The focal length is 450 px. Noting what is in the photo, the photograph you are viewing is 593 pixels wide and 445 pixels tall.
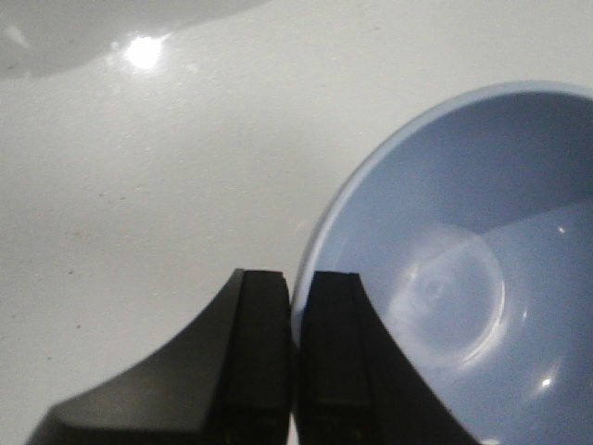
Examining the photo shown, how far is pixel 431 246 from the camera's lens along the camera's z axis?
0.163m

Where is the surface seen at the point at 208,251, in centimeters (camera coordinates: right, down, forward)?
(-5.6, 3.1, 28.5)

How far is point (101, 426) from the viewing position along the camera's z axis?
6.1cm

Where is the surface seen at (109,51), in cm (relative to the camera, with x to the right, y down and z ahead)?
(-12.1, -9.7, 29.5)

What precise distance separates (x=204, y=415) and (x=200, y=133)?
24.4 cm

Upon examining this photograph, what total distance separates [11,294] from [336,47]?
25.6cm

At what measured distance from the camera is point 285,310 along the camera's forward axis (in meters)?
0.100

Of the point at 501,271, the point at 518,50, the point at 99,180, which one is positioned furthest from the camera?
the point at 518,50

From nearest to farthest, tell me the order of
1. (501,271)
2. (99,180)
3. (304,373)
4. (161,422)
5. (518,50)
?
(161,422) → (304,373) → (501,271) → (99,180) → (518,50)

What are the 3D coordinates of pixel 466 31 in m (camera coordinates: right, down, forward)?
(0.114, -0.115, 0.308)

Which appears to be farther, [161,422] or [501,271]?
[501,271]

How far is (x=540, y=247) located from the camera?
0.538 feet

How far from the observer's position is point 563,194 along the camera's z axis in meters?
0.156

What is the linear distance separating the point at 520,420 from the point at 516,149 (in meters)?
0.093

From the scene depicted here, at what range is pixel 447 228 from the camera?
162 millimetres

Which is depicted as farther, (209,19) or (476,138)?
(209,19)

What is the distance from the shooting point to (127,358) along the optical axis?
0.277 metres

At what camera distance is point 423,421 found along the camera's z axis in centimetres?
7.0

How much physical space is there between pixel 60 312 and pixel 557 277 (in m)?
0.266

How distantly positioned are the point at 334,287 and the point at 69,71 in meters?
0.262

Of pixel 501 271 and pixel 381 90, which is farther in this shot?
pixel 381 90

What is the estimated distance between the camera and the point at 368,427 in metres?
0.073
